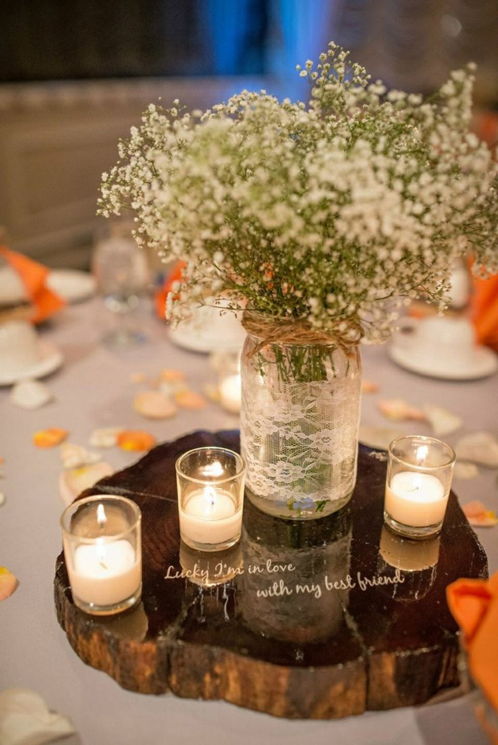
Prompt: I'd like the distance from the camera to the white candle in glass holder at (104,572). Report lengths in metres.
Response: 0.654 metres

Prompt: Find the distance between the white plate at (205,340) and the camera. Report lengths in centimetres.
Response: 116.0 centimetres

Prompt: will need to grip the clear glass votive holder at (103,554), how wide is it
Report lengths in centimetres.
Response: 5.2 centimetres

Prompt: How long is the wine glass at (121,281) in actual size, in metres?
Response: 0.148 metres

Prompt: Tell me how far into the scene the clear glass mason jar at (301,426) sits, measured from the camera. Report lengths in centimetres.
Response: 72.9 centimetres

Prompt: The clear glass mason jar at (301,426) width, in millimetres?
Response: 89 millimetres

